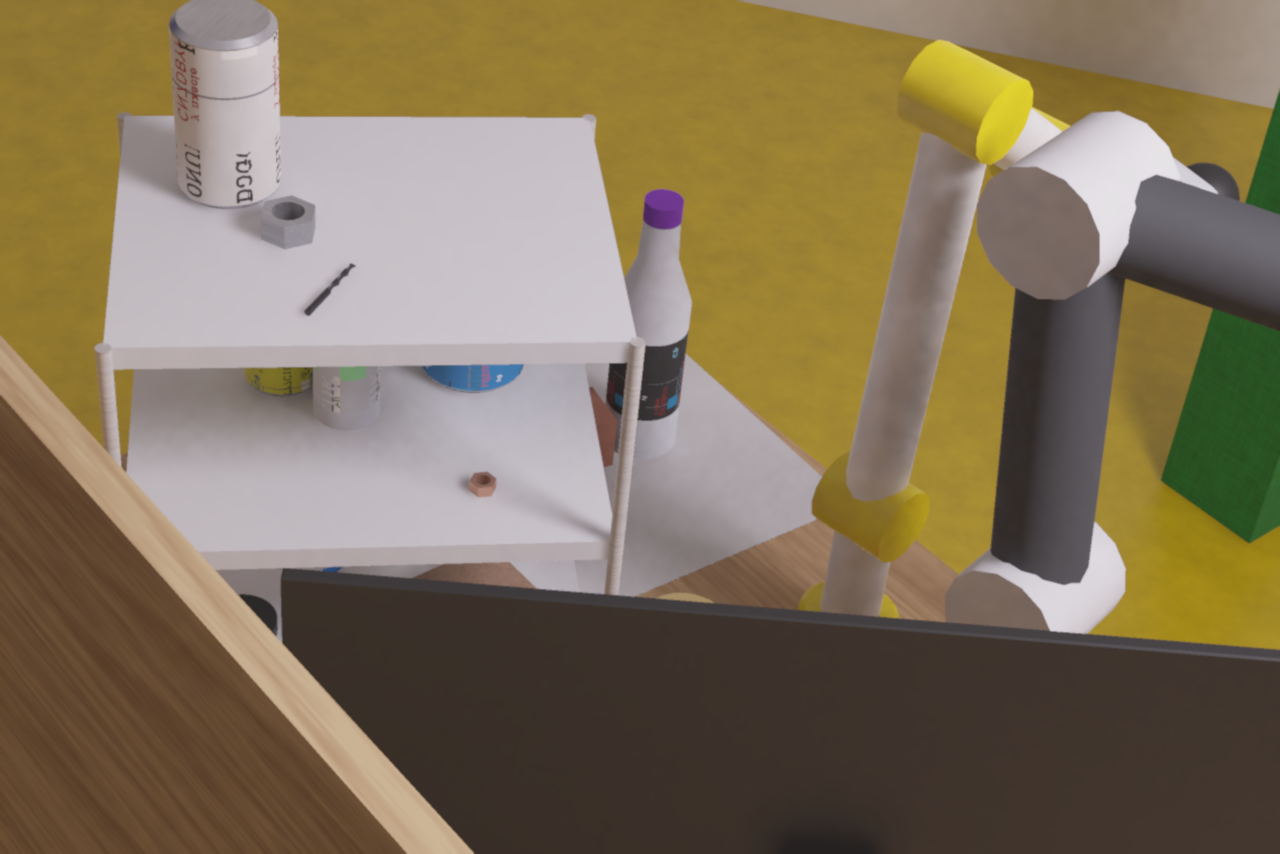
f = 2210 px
<question>How far apart are the nut seen at 288,222 and the bottle seen at 657,325 in real space, point to point?</question>
<answer>0.41 m</answer>
<question>Compute the depth of the bottle seen at 657,325 in camera coordinates.</question>
<answer>1.71 m</answer>
<question>Compute the norm of the vector from the can seen at 226,102 to the spot at 702,315.</question>
<answer>1.89 m</answer>
<question>Which is farther away in this picture, the nut seen at 288,222 or the spot at 702,315?</question>
<answer>The spot at 702,315</answer>
<question>Which would the camera see as farther away: the spot at 722,186 or the can seen at 226,102?</question>
<answer>The spot at 722,186</answer>
<question>how far is the spot at 974,595 from the spot at 574,810 in real life</question>
<answer>0.41 m</answer>
